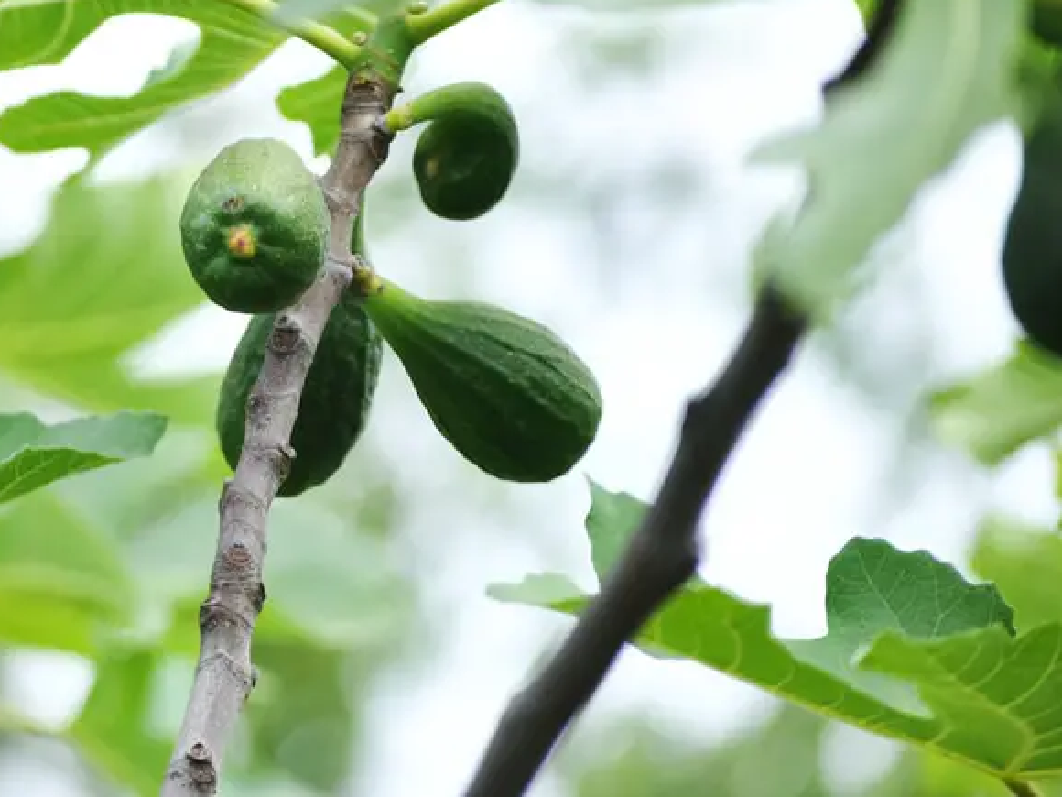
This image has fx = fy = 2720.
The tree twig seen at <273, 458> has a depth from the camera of 49 cm.
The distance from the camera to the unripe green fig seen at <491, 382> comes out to 54 cm.
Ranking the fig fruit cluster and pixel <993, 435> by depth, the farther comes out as pixel <993, 435>.
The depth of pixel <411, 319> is 55 cm.
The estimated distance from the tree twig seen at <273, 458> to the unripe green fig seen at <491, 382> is 7 cm.
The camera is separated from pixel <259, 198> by 49 cm.
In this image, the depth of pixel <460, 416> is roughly 55 cm.
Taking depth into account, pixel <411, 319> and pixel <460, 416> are 2 cm apart.
